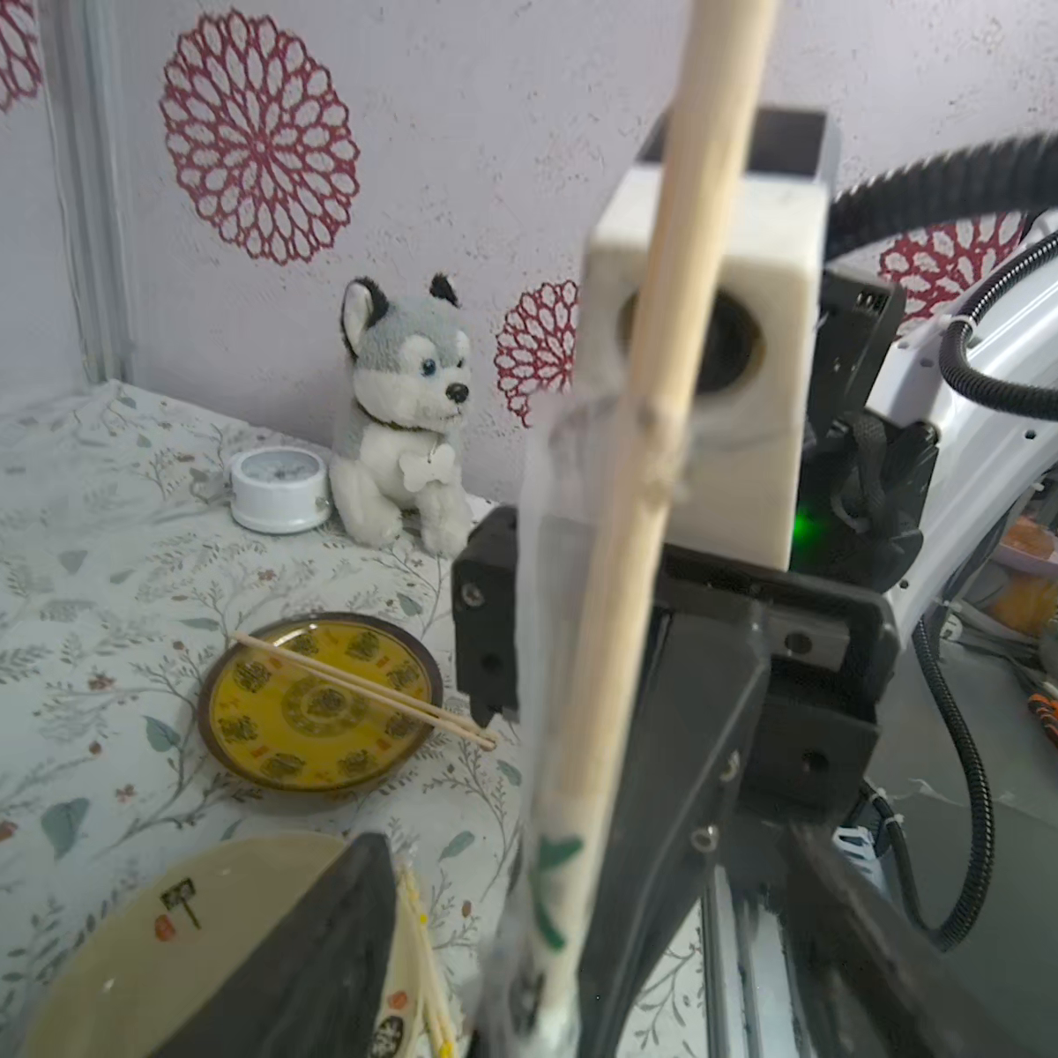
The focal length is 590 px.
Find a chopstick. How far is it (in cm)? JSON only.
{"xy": [384, 696], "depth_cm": 41.3}
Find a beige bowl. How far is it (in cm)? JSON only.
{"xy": [149, 967], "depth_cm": 26.8}
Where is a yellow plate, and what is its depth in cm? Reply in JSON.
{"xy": [296, 733], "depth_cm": 39.2}
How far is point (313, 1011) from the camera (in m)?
0.068
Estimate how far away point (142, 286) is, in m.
0.684
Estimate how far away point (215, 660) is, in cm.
42.2
